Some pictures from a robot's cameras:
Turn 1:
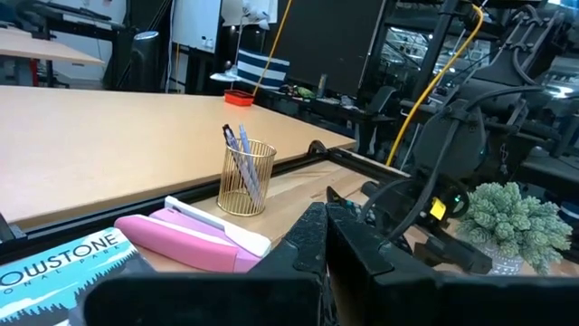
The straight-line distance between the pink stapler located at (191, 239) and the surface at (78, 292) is 11 cm.
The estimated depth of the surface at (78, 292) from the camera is 25 cm.
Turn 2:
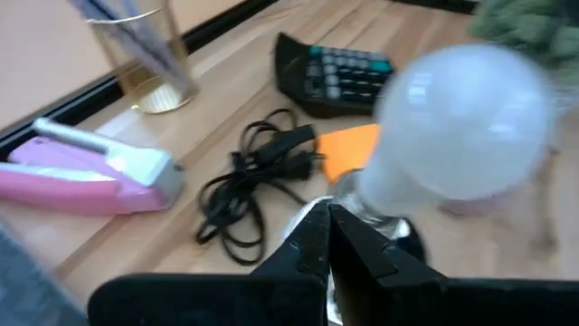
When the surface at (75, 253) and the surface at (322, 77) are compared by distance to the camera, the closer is the surface at (75, 253).
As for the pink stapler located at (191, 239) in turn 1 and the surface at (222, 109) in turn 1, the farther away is the surface at (222, 109) in turn 1.
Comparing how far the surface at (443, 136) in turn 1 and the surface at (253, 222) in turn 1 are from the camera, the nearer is the surface at (443, 136) in turn 1.
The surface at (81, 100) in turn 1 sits 87 cm from the camera.
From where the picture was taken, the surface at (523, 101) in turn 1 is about 31 cm away.
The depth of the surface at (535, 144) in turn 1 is 91 cm.
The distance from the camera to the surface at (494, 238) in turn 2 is 21 cm.
